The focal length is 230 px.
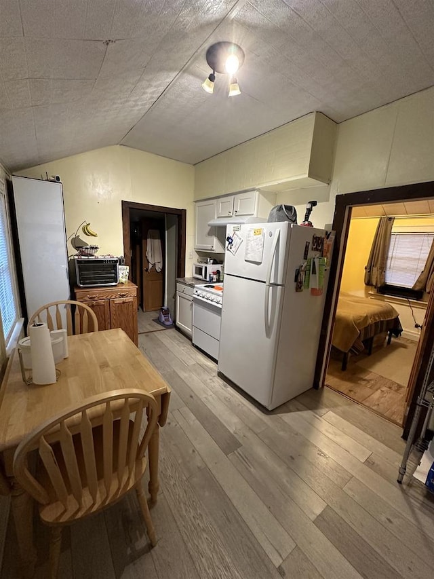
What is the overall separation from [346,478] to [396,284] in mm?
4065

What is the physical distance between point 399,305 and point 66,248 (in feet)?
18.0

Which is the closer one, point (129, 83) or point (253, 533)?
point (253, 533)

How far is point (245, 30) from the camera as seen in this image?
1.21 meters

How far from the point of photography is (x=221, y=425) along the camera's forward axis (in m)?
1.91

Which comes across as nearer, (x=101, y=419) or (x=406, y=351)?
(x=101, y=419)

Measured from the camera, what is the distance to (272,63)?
1.44 metres

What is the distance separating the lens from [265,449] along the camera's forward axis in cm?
172

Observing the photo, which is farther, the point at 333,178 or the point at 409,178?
the point at 333,178

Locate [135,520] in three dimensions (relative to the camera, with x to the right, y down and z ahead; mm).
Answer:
(-445, 1260, 1242)

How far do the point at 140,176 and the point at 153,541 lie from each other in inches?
141

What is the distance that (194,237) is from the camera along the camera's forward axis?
3.84 metres

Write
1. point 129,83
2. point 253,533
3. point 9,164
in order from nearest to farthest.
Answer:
point 253,533, point 129,83, point 9,164

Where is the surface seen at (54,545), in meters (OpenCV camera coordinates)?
(-0.66, 1.04, 0.93)

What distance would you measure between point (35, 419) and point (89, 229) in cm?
252

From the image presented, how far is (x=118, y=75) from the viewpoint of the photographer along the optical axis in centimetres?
131

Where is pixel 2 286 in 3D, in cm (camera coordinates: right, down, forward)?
(-164, -3, 175)

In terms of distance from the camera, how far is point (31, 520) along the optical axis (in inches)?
37.7

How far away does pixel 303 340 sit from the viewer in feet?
7.20

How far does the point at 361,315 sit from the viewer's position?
2.96 meters

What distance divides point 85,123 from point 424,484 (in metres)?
3.56

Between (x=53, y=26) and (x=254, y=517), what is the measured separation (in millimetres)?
2428

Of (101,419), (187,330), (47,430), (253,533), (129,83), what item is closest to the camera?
(47,430)
